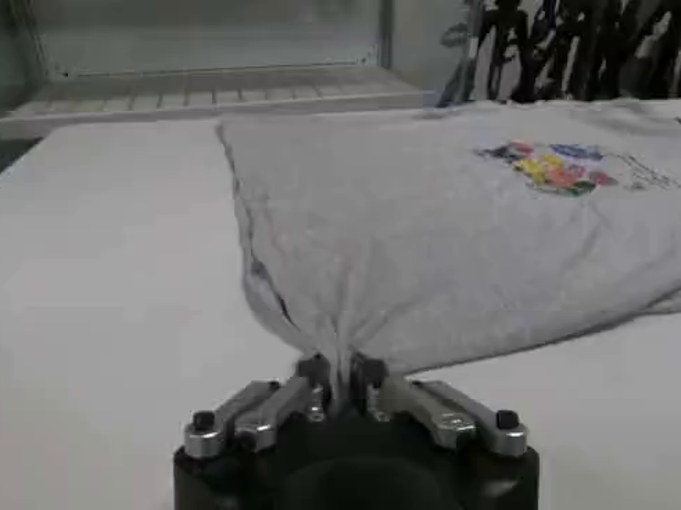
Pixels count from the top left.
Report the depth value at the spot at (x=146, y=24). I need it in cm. 111.3
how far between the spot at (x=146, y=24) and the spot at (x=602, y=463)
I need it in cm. 128.2
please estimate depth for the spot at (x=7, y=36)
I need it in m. 1.010
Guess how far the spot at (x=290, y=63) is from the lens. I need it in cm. 104.1
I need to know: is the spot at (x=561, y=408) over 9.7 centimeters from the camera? Yes
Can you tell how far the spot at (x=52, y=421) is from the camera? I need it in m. 0.187
